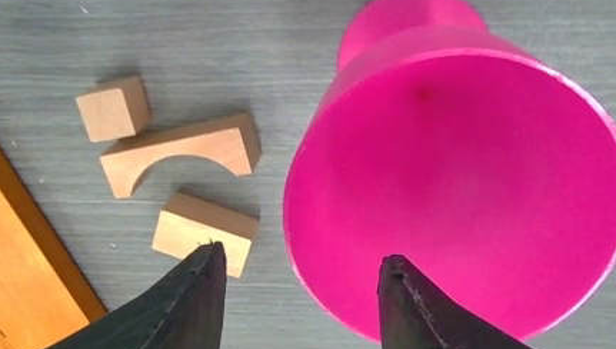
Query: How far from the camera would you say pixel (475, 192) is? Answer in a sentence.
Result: The scene depth at pixel (475, 192) is 20.1cm.
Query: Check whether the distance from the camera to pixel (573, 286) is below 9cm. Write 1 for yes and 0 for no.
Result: 0
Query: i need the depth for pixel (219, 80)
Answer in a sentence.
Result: The camera sees pixel (219, 80) at a depth of 31.3cm.
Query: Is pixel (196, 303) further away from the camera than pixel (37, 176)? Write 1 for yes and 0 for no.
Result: 0
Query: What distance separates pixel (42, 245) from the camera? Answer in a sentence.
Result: The z-distance from the camera to pixel (42, 245) is 34.4cm.
